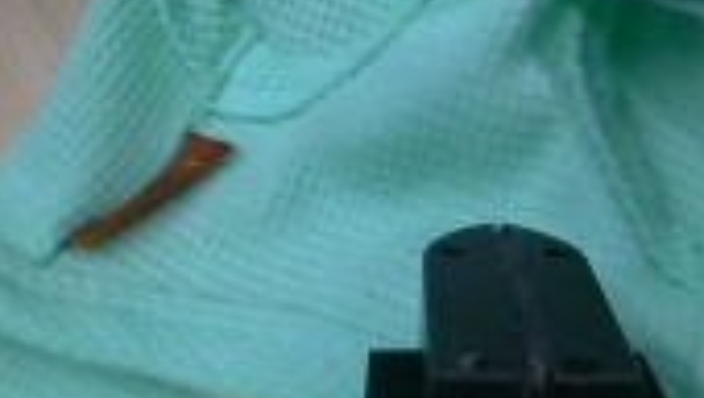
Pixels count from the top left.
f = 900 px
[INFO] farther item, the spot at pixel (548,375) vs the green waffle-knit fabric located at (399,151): the green waffle-knit fabric located at (399,151)
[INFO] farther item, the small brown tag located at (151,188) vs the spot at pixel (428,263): the small brown tag located at (151,188)
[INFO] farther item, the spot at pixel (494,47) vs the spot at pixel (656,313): the spot at pixel (494,47)
